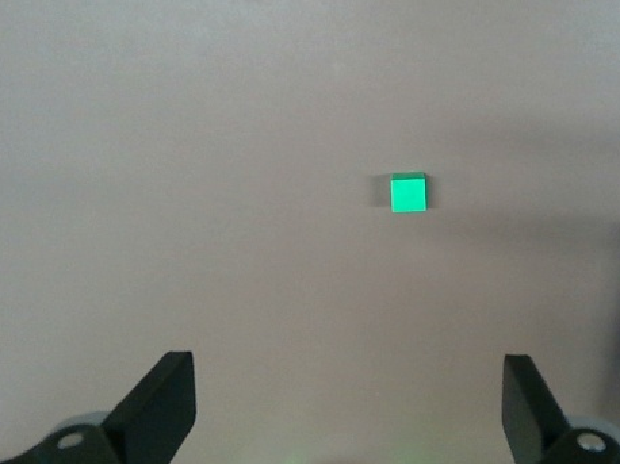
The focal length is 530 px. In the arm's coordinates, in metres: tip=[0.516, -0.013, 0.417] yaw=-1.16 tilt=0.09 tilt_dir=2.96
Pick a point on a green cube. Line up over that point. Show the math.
Green cube: at (408, 192)
Going straight down, the gripper lands at: (391, 191)
Error right in the picture ≈ 0.016 m
Error up in the picture ≈ 0.000 m
Picture right, in the arm's axes = (cos(yaw), sin(yaw)) = (cos(-1.16), sin(-1.16)) = (0.399, -0.917)
Picture up, in the arm's axes = (-sin(yaw), cos(yaw)) = (0.917, 0.399)
Move = error right × picture right + error up × picture up = 0.016 × (0.399, -0.917) + 0.000 × (0.917, 0.399) = (0.006, -0.015) m
New position = tip + move = (0.516, -0.013) + (0.006, -0.015) = (0.522, -0.028) m
Distance to move = √(0.006² + (-0.015)²) = 0.016 m
Already lined up (within 0.02 m)? 0.016 < 0.02, so yes
